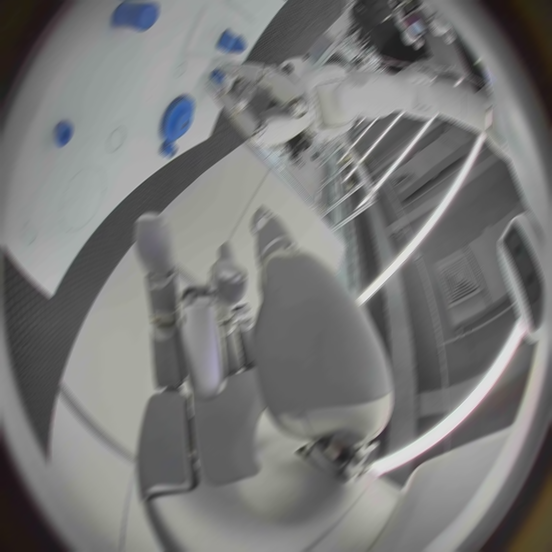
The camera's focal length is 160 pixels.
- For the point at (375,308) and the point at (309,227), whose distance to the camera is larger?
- The point at (375,308)
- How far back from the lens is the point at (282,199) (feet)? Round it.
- About 4 ft
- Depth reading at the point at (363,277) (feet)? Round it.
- About 7 ft
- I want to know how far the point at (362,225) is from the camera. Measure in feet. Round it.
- About 8 ft
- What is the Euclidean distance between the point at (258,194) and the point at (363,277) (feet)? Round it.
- About 7 ft
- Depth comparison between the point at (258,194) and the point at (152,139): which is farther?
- The point at (258,194)
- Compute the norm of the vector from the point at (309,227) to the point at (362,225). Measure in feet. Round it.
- About 6 ft
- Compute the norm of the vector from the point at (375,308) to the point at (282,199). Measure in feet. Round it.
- About 6 ft
